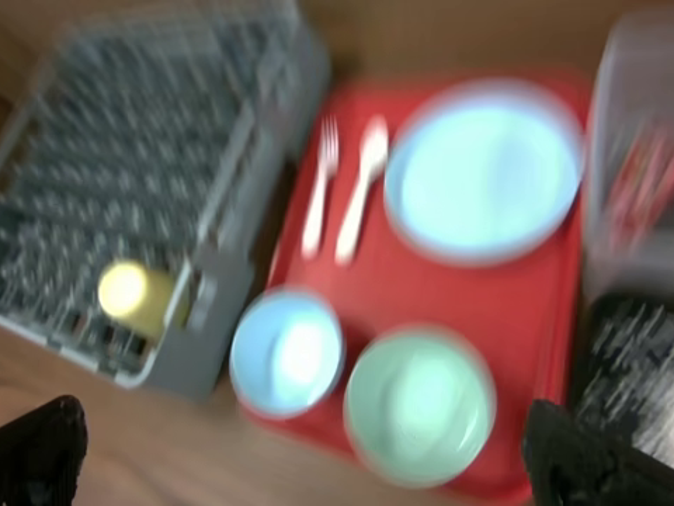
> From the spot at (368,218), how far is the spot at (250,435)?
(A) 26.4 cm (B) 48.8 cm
(A) 26.4 cm
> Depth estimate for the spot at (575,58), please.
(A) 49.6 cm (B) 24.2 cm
(A) 49.6 cm
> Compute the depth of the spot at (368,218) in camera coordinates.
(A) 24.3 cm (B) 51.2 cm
(B) 51.2 cm
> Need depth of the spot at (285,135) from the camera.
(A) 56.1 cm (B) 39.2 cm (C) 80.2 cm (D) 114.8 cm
(A) 56.1 cm
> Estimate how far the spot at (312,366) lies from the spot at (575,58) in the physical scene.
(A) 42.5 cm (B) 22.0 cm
(A) 42.5 cm
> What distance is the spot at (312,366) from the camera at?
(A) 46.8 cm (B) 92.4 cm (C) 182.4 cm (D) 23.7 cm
(A) 46.8 cm
